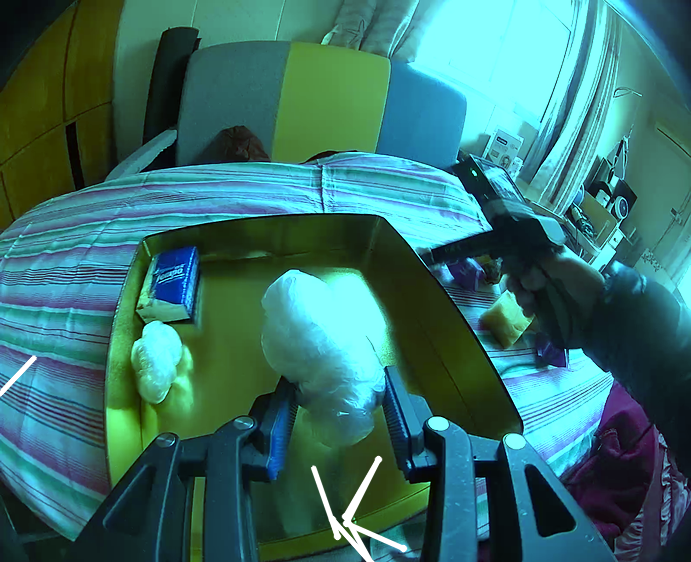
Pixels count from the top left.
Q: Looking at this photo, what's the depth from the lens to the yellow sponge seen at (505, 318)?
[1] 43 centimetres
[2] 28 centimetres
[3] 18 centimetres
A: 2
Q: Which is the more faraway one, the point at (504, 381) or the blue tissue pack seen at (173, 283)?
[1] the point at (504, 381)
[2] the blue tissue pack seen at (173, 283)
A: 1
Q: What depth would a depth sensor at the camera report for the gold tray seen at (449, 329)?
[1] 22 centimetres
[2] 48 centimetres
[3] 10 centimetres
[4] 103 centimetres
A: 1
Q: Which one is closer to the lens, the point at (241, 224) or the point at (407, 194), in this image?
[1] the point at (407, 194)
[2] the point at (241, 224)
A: 2
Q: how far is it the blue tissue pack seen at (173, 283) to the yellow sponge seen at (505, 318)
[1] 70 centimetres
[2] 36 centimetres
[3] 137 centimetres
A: 2
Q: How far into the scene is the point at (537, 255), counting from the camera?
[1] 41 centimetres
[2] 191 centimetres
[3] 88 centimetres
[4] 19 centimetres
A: 4
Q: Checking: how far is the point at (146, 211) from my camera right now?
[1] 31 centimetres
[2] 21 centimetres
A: 1
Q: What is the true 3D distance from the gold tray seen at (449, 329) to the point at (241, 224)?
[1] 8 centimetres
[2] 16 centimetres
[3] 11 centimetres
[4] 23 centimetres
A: 4
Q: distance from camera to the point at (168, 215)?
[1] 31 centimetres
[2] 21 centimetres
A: 1
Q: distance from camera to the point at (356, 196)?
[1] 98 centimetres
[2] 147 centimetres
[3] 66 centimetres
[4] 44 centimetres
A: 4
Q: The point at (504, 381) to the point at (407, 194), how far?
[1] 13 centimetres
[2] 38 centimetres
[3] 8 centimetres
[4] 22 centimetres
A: 2
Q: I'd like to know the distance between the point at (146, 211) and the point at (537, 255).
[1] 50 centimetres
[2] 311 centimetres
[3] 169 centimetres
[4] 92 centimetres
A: 1
